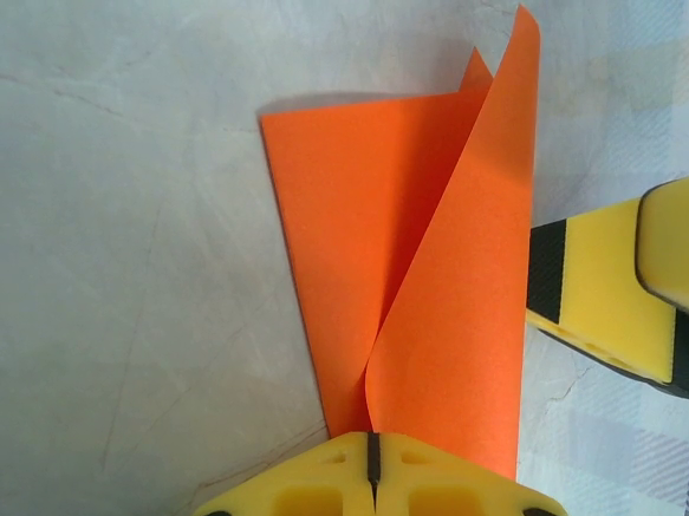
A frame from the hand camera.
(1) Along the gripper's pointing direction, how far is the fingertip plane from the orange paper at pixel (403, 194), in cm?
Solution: Something like 2.0 cm.
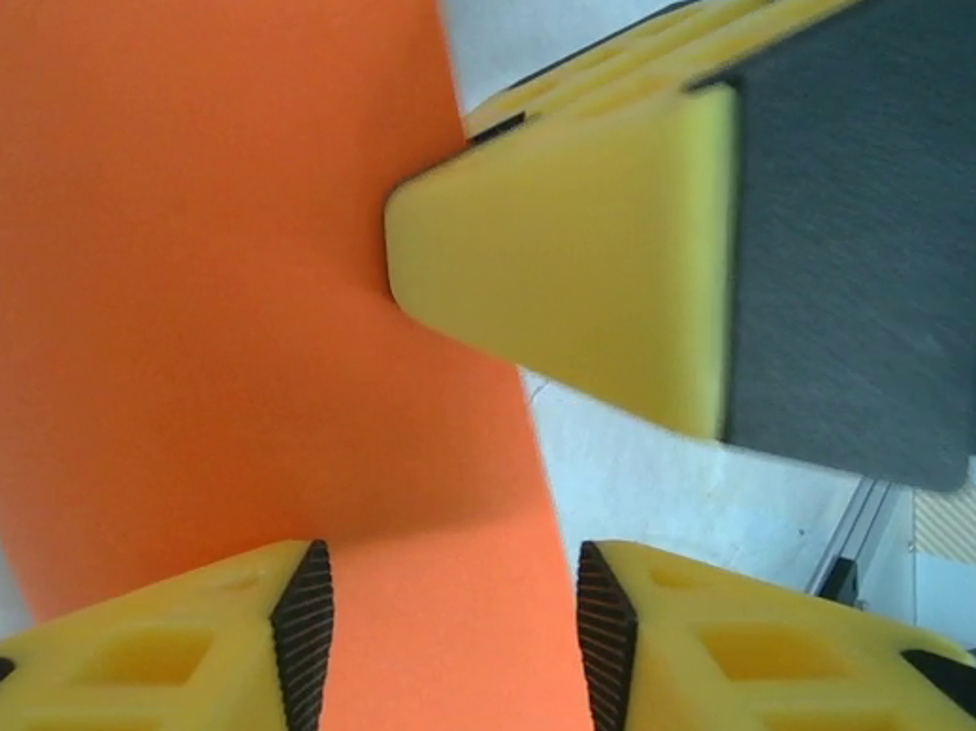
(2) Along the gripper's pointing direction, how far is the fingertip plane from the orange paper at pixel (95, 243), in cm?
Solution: Something like 1.6 cm.
